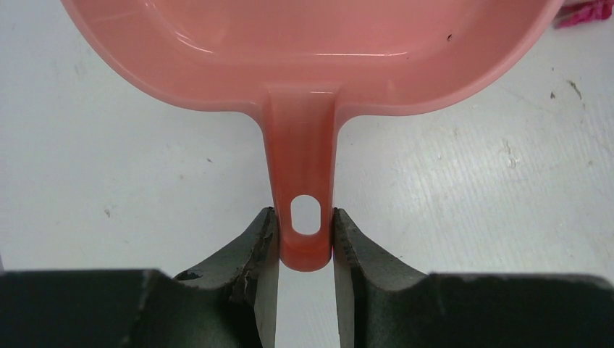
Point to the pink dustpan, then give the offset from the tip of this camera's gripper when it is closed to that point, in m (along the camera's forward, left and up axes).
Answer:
(311, 43), offset (-0.038, -0.002, 0.066)

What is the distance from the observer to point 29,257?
36.2 centimetres

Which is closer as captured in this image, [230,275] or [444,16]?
[230,275]

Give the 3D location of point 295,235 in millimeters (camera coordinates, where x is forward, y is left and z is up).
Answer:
(123, 6, -23)

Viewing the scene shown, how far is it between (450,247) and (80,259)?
15.27 inches

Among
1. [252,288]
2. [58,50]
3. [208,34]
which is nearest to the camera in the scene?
[252,288]

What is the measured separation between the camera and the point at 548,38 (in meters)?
0.253

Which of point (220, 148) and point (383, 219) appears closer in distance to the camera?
point (383, 219)

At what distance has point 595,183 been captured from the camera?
0.247m

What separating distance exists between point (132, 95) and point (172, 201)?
0.122 metres

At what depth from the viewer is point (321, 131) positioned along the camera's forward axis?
0.334ft

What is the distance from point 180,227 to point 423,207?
23.8 centimetres

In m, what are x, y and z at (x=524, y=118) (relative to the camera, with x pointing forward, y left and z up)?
(0.257, -0.176, 0.048)

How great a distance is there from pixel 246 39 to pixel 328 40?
0.096 feet

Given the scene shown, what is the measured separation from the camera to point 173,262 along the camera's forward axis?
0.323 m

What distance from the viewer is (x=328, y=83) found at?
102 millimetres

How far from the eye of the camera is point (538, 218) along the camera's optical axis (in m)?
0.255

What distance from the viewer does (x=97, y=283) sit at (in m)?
0.033
